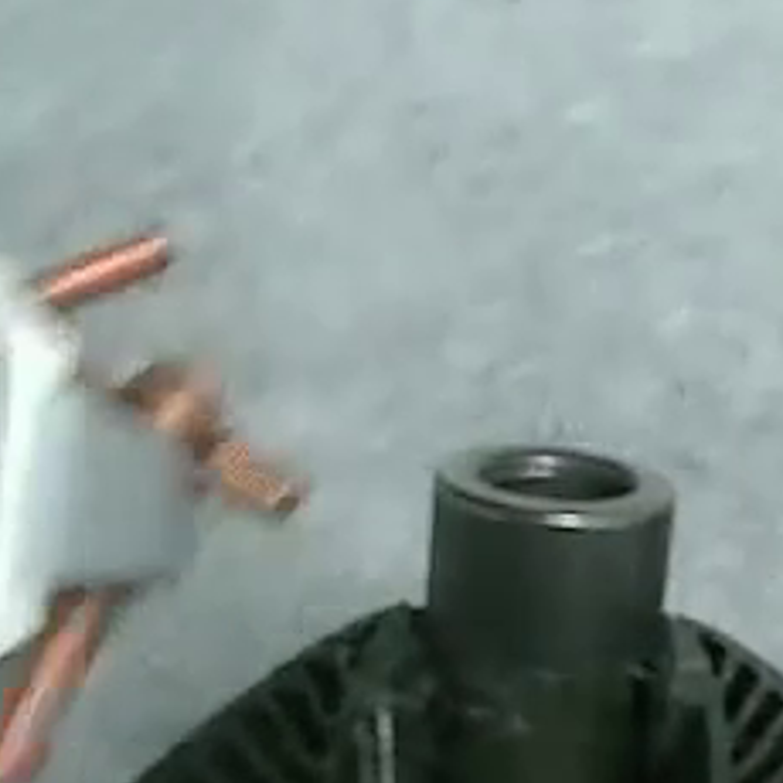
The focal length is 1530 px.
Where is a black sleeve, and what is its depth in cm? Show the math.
Location: (546, 570)
Edge pixels: (429, 688), (652, 711)
Apparent span = √((652 − 429)² + (711 − 688)²) = 224 px
Real span ≈ 1.7 cm
Depth = focal length × real span ÷ apparent span = 1530 × 1.7 ÷ 224 = 11.6 cm
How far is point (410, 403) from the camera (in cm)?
29.2
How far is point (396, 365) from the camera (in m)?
0.301
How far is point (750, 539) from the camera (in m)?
0.264
